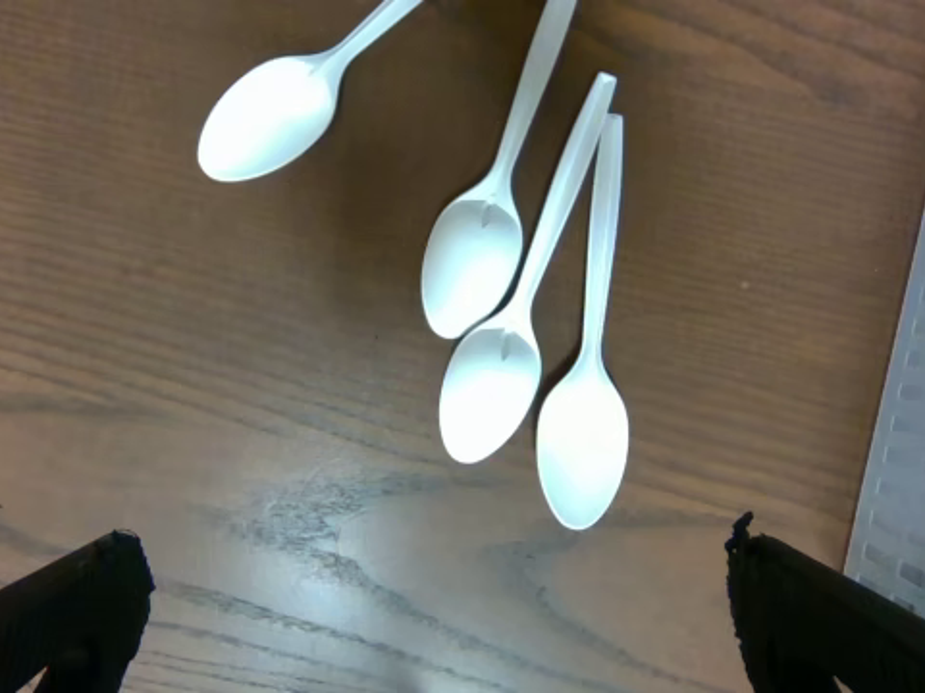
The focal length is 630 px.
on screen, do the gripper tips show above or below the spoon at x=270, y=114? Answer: In the picture, the gripper tips are below the spoon at x=270, y=114.
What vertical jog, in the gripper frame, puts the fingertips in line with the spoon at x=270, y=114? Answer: The spoon at x=270, y=114 is 0.047 m up.
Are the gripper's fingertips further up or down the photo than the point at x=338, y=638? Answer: In the photo, the gripper's fingertips appear further up.
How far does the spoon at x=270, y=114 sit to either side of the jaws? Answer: Roughly 0.062 m to the left for the spoon at x=270, y=114.
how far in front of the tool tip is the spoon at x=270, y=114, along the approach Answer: Roughly 0.186 m ahead of the tips.
